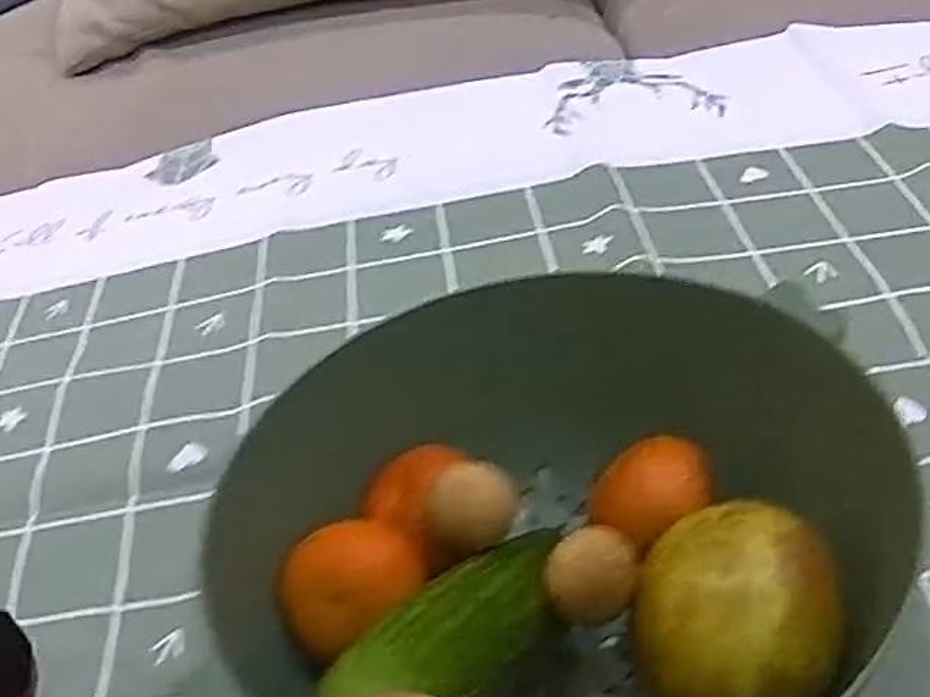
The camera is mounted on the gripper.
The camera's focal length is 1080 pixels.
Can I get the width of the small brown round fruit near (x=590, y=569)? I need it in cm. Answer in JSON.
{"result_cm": 2.6}
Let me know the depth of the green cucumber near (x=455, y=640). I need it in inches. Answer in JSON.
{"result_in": 10.1}
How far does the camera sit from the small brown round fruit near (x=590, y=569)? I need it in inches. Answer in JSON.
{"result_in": 11.4}
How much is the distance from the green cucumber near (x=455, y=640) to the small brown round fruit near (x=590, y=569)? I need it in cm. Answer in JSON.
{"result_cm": 5.2}
